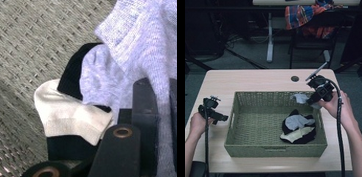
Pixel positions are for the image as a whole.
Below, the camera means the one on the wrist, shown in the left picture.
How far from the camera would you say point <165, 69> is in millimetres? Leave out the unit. 99
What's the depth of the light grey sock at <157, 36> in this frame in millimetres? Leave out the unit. 108
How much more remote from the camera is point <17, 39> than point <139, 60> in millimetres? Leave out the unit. 201
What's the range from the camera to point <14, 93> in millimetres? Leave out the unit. 316
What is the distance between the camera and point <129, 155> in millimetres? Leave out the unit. 62
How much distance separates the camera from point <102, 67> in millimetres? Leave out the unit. 236
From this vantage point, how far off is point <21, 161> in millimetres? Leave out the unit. 283
